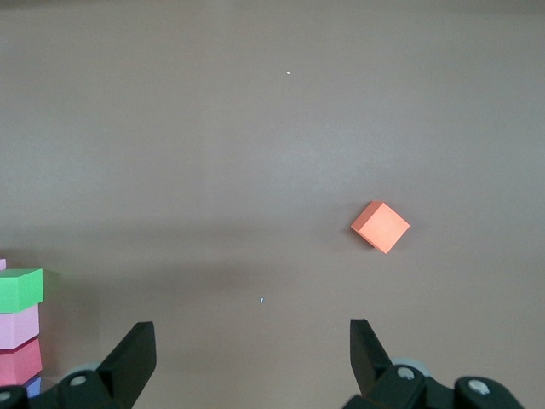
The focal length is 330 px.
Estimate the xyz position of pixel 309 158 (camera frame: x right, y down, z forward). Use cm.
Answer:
(6.2, -8.5, 58.4)

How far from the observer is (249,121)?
580 millimetres

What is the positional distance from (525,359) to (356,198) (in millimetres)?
435

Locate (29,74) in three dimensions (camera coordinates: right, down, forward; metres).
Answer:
(-0.431, -0.231, 0.573)

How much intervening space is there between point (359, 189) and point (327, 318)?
240 millimetres

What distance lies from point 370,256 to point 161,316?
39.5cm

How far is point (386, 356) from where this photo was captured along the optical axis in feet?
0.38

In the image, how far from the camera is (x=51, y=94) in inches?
22.65

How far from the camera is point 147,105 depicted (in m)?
0.58

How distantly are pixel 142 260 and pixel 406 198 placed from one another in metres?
0.49

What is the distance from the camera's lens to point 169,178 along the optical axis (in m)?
0.58

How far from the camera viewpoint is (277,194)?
0.59 m

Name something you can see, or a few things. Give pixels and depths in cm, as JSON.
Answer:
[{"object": "orange cube", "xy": [380, 227], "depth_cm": 53.1}]

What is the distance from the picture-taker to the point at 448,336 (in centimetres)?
60.2

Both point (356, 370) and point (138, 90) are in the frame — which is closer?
point (356, 370)

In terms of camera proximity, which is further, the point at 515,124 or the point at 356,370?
the point at 515,124

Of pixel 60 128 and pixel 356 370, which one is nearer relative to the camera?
pixel 356 370

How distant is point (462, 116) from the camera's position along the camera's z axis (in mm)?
580
